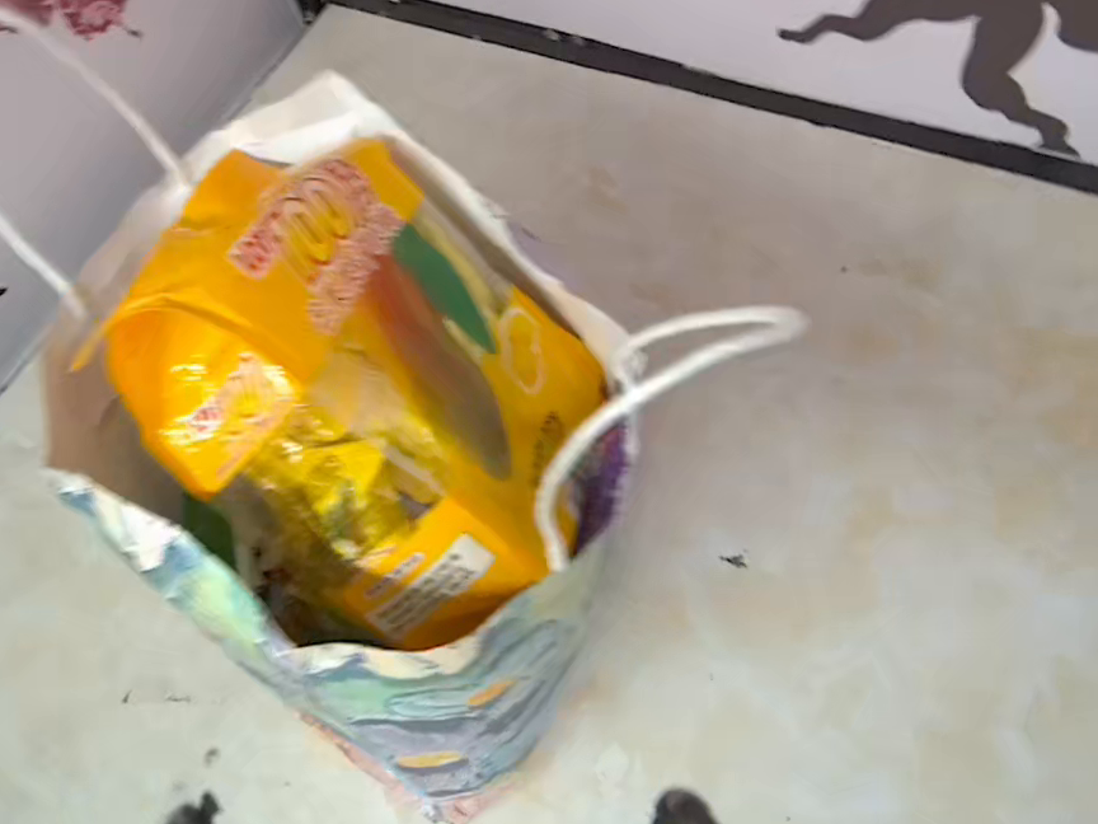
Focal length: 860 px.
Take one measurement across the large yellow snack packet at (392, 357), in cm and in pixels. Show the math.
True size ≈ 12.7 cm
Edge pixels: (230, 517), (487, 265)
Size in the image = sqrt((487 - 230)^2 + (517 - 265)^2) = 360 px
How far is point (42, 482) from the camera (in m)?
0.621
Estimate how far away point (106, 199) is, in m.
0.771
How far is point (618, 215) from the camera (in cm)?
59.8
